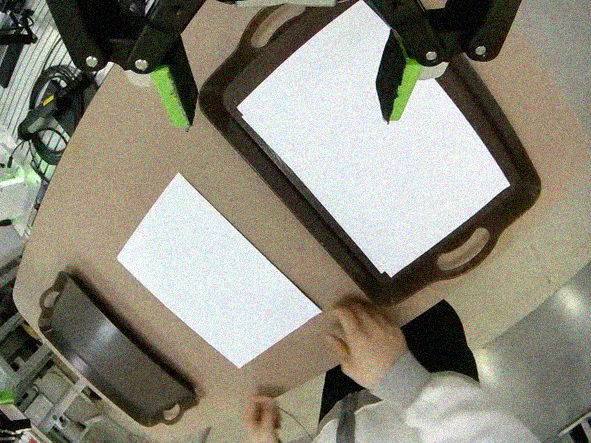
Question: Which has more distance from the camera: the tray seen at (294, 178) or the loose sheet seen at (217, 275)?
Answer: the loose sheet

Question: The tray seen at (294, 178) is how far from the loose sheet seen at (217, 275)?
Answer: around 0.198 m

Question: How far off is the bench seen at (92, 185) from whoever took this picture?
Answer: around 0.488 m

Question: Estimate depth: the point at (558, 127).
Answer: around 0.348 m

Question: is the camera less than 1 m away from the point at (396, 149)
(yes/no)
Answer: yes

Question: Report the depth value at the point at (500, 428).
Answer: around 0.311 m

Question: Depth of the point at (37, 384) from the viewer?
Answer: around 2.414 m

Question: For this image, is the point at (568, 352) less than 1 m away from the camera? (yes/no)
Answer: no

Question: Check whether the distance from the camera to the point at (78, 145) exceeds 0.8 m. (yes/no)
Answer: no

